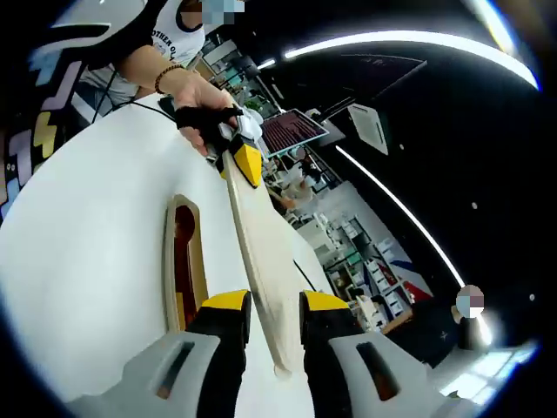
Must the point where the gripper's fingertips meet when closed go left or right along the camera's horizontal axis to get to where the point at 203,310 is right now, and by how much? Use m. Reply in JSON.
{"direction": "left", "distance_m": 0.049}

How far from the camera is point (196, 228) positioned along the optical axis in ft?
0.863

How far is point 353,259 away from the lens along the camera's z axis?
138.24 inches

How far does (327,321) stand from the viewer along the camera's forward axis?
7.4cm

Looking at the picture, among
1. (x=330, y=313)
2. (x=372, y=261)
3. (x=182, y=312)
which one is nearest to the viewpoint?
(x=330, y=313)

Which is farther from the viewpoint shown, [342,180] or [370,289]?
[342,180]

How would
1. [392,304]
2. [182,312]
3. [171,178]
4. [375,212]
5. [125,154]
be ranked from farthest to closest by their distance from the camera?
[375,212] > [392,304] > [171,178] > [125,154] > [182,312]

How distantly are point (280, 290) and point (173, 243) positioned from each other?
0.155 meters

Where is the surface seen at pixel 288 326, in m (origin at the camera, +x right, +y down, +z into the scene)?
(0.009, 0.086, 0.114)

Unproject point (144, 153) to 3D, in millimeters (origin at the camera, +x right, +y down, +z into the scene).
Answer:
(-230, -97, 253)

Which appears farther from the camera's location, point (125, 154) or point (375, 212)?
point (375, 212)

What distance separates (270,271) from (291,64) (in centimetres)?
534.9

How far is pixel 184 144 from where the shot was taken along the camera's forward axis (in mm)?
413

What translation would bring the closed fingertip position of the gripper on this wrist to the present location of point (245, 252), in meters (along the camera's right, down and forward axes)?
(-0.034, -0.023, 0.004)

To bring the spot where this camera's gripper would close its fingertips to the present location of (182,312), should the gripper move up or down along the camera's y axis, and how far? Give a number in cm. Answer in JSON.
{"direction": "down", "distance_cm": 5.8}

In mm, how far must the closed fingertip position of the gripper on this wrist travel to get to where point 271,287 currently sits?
15

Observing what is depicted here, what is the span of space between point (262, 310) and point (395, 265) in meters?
5.078

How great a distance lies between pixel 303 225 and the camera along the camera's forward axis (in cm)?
354.5

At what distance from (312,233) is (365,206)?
103.98 inches

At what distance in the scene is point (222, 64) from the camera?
3.658 metres

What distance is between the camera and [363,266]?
4.253 metres

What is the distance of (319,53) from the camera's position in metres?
2.659

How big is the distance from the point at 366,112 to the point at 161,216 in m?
3.254

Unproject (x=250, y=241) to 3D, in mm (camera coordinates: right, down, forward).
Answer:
(-20, 25, 140)

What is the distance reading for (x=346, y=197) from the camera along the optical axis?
5443mm

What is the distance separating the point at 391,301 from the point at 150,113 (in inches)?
196.90

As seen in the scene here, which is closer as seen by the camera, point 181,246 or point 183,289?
point 183,289
